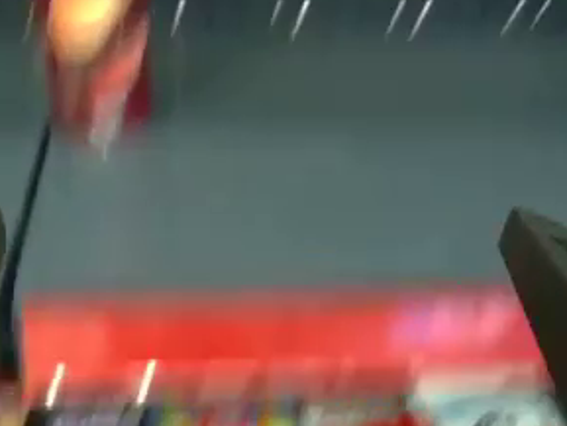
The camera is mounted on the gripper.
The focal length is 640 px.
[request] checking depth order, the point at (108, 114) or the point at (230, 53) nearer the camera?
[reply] the point at (108, 114)
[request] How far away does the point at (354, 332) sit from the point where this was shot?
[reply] around 28.6 cm
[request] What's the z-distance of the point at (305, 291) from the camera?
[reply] around 28.0 cm
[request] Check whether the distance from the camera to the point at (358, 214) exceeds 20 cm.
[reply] yes
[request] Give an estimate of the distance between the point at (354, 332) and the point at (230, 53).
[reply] around 25.3 cm
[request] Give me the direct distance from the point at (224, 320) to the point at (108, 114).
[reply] around 15.9 cm
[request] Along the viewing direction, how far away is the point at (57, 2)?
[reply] around 33.5 cm
